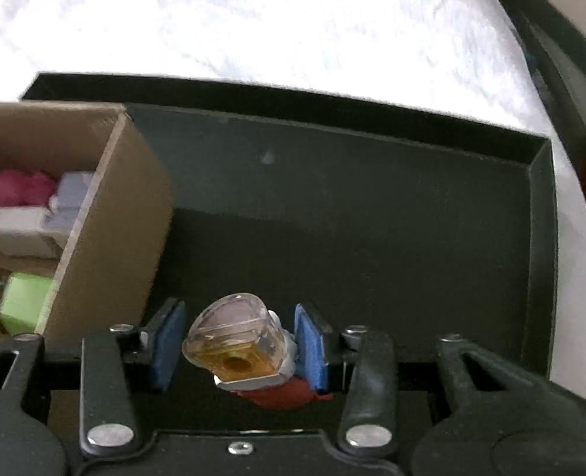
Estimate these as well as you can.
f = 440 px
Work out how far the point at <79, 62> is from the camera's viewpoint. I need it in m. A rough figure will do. ~0.32 m.
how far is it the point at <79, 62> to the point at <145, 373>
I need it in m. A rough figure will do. ~0.32 m.
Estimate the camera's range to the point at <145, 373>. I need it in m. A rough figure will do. ~0.09 m.
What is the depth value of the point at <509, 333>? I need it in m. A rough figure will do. ~0.21 m.
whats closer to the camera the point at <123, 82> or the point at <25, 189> The point at <25, 189>.
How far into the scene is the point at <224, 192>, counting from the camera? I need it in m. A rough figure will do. ~0.26 m.
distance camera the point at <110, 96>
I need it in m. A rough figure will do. ~0.28 m.
